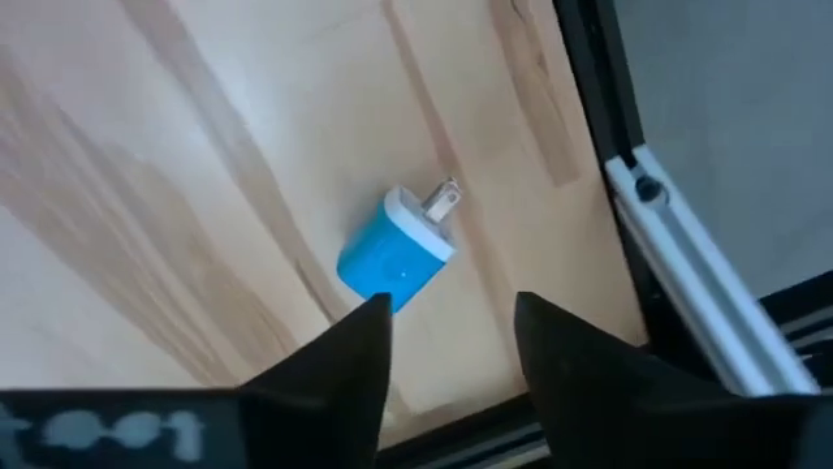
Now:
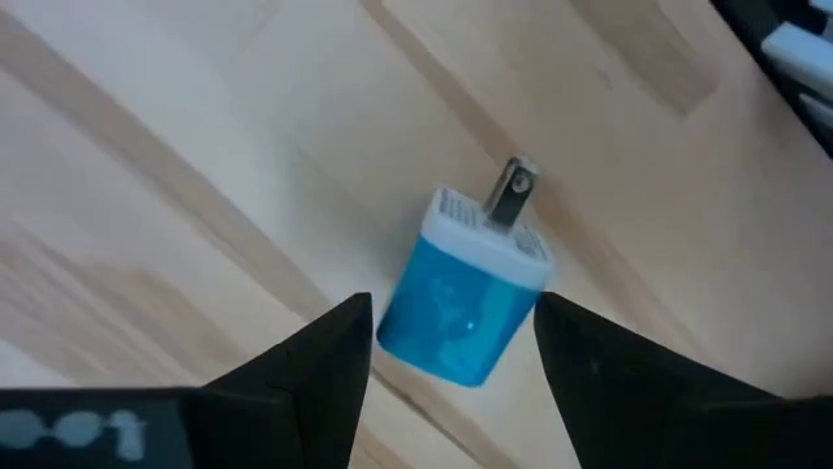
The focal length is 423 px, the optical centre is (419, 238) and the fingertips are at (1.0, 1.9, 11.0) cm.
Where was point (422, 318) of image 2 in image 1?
[371, 263]
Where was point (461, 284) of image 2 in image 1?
[402, 248]
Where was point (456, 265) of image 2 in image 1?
[402, 236]
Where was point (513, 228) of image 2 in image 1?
[440, 222]
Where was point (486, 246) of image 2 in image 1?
[422, 229]
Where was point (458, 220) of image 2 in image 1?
[408, 209]
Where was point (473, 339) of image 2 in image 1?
[401, 282]
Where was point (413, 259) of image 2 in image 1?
[373, 224]
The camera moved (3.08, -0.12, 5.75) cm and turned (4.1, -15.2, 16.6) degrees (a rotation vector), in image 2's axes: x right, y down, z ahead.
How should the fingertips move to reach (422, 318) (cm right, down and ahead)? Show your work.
In image 1: (371, 263)
Lens distortion: small
Corrected for the turn = (371, 263) rotated by (-4.1, 15.2, -16.6) degrees = (496, 290)
Shift in x = 496 - 422 = 74 px
Pixels from centre = 496 - 419 = 77 px
Depth = (focal length · move right - pixels from centre · move ahead) / shift = (423 · 3.08 - 77 · 5.75) / 74 = (1302.84 - 442.75) / 74 = 860.09 / 74 = 11.6 cm
Right of the camera = (x - centre x) · depth / focal length = (422 - 419) · 11.6 / 423 = 0.1 cm
Down from the camera = (y - centre y) · depth / focal length = (318 - 238) · 11.6 / 423 = 2.2 cm
Offset = (right, down, depth) - fingertips = (0.1, 2.2, 11.6) - (1.0, 1.9, 11.0) = (-0.9, 0.3, 0.6) cm
Would closing now pinch that exact spot? maybe
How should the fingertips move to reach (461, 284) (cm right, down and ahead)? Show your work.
In image 1: (402, 248)
Lens distortion: small
Corrected for the turn = (402, 248) rotated by (-4.1, 15.2, -16.6) degrees = (523, 267)
Shift in x = 523 - 461 = 62 px
Pixels from centre = 523 - 419 = 104 px
Depth = (focal length · move right - pixels from centre · move ahead) / shift = (423 · 3.08 - 104 · 5.75) / 62 = (1302.84 - 598) / 62 = 704.84 / 62 = 11.4 cm
Right of the camera = (x - centre x) · depth / focal length = (461 - 419) · 11.4 / 423 = 1.1 cm
Down from the camera = (y - centre y) · depth / focal length = (284 - 238) · 11.4 / 423 = 1.2 cm
Offset = (right, down, depth) - fingertips = (1.1, 1.2, 11.4) - (1.0, 1.9, 11.0) = (0.1, -0.7, 0.4) cm
Would closing now pinch that exact spot? maybe
